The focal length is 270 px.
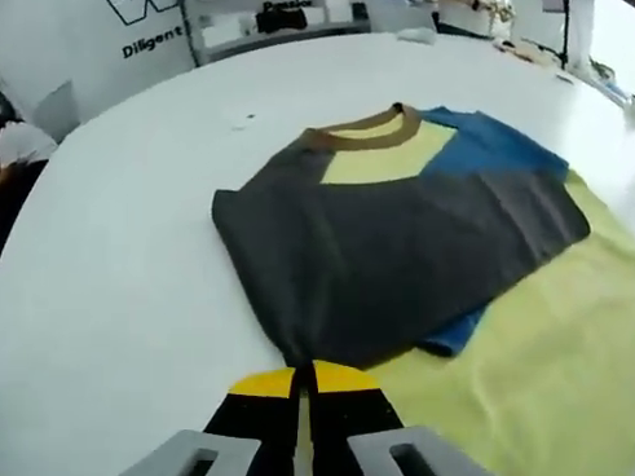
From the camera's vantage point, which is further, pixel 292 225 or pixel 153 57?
pixel 153 57

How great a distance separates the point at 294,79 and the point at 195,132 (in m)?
0.243

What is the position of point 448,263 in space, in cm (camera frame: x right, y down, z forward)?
(7.9, 1.5, 15.3)

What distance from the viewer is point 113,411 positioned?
0.319ft

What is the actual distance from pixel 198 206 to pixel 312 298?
12.7cm

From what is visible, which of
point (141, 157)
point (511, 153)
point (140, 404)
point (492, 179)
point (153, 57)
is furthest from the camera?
point (153, 57)

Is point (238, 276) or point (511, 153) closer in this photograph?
point (238, 276)

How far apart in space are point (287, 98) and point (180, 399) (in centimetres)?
39.1

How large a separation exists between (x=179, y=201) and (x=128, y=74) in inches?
93.41

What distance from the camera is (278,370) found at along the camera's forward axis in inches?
3.88

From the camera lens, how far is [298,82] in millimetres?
438

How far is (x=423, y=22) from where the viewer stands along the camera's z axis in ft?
3.332

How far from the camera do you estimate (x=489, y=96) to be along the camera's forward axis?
453mm

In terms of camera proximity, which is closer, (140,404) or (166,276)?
(140,404)

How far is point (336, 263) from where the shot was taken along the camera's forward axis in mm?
154

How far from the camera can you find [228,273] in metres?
0.162

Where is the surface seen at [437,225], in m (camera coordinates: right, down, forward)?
(0.081, -0.008, 0.172)

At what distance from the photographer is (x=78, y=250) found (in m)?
0.178

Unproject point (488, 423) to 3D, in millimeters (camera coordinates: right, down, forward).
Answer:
(86, 90, 92)

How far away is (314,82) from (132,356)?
18.84 inches

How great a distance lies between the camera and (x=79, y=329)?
0.129 m

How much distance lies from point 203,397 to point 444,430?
0.117 meters

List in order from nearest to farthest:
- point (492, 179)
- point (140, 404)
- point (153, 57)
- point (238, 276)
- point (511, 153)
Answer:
1. point (140, 404)
2. point (238, 276)
3. point (492, 179)
4. point (511, 153)
5. point (153, 57)
